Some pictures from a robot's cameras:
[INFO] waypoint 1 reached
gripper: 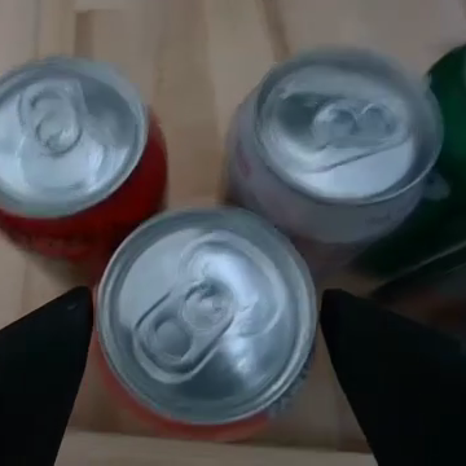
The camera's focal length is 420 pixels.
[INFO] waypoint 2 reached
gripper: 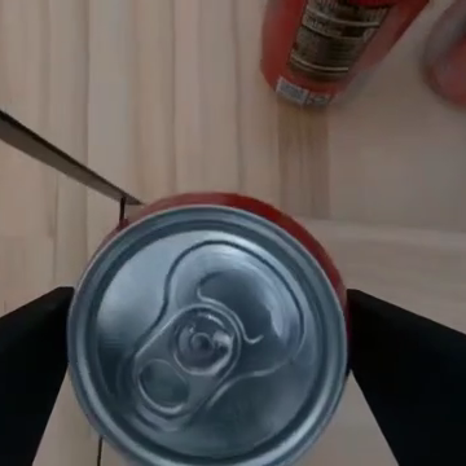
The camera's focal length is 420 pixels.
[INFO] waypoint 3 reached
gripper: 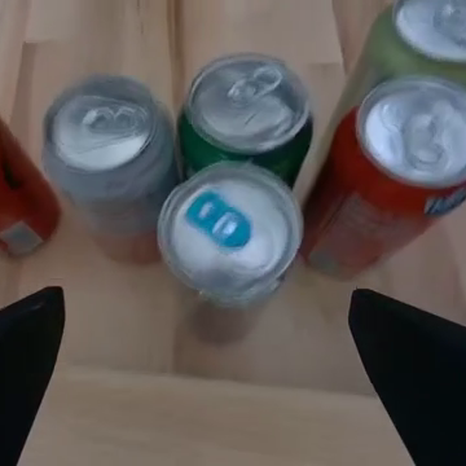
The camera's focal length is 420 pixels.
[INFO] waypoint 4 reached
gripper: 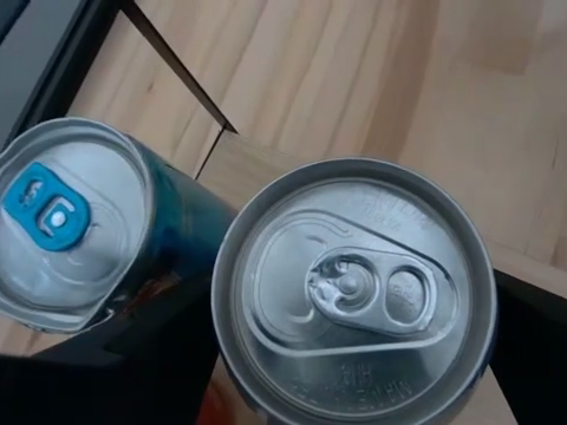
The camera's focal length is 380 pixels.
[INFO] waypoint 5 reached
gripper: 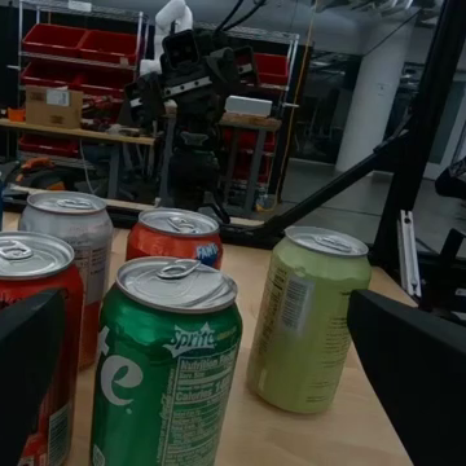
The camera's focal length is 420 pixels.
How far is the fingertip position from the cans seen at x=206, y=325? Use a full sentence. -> The distance from the fingertips to the cans seen at x=206, y=325 is 6.8 cm.
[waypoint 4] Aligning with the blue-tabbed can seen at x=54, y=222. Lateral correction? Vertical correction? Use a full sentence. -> To face the blue-tabbed can seen at x=54, y=222 head-on, the hand should translate 7.0 cm to the left and 2.4 cm up.
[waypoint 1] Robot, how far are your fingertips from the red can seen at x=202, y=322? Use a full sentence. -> The gap from the gripper tips to the red can seen at x=202, y=322 is around 0.6 cm.
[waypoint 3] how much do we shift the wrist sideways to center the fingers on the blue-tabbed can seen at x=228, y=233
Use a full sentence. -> The horizontal offset in the image from the tool tip to the blue-tabbed can seen at x=228, y=233 is 1.0 cm to the right.
